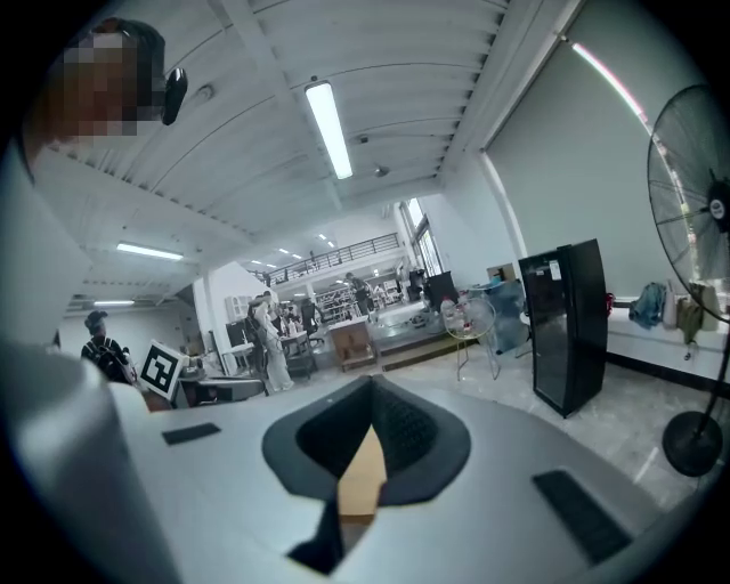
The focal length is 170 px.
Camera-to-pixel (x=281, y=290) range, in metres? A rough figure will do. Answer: 4.7
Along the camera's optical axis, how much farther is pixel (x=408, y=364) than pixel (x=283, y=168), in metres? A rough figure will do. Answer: 0.6
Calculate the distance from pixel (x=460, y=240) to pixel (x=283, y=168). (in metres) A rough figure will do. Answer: 3.2
